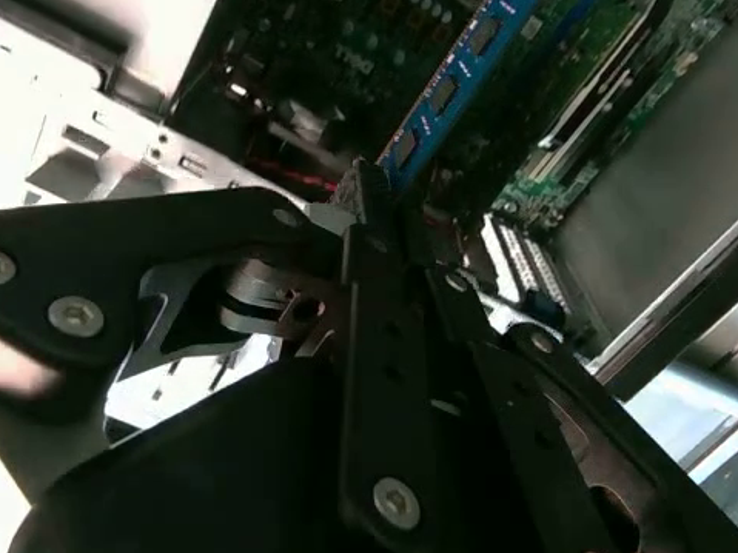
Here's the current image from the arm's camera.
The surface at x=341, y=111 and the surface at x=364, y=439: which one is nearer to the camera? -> Going with the surface at x=364, y=439.
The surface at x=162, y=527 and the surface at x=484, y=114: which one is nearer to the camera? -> Going with the surface at x=162, y=527.
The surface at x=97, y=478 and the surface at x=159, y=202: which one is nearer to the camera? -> Going with the surface at x=97, y=478.
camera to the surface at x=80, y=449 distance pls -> Estimated at 7.3 cm.
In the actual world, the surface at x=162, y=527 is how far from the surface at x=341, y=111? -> Approximately 29.5 cm.
